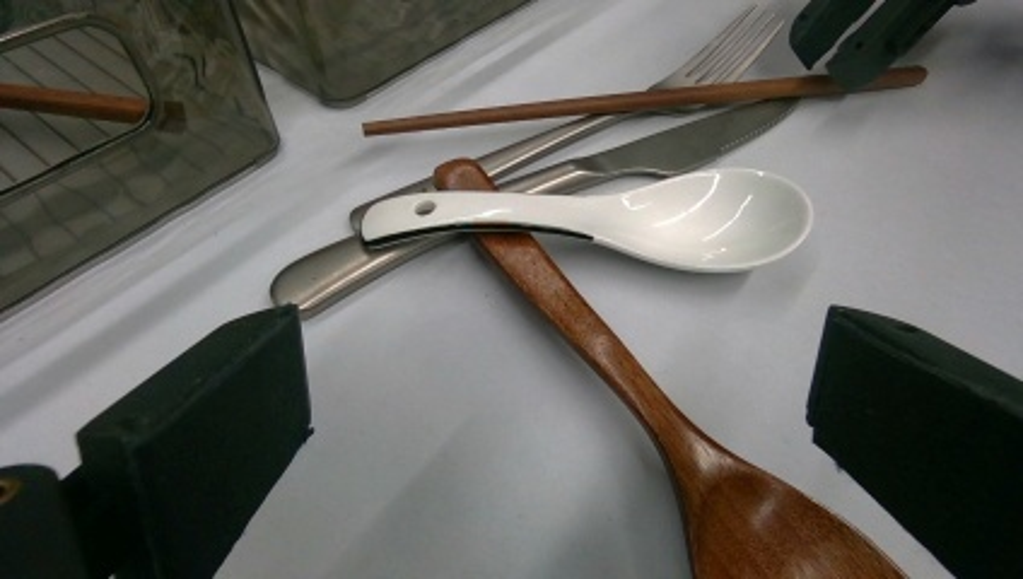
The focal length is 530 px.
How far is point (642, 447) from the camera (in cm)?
13.2
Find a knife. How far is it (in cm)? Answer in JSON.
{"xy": [338, 268], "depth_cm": 15.4}
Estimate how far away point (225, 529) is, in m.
0.068
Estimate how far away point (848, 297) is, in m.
0.164
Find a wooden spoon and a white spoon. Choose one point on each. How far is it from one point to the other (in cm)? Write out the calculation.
Wooden spoon: pixel (761, 534), depth ≈ 10.5 cm
White spoon: pixel (720, 220), depth ≈ 16.4 cm
Gap in the image plane ≈ 7.3 cm
Depth gap = 16.4 - 10.5 = 5.9 cm
Distance = sqrt(gap in the image plane^2 + depth gap^2) = sqrt(7.3^2 + 5.9^2) = 9.4 cm
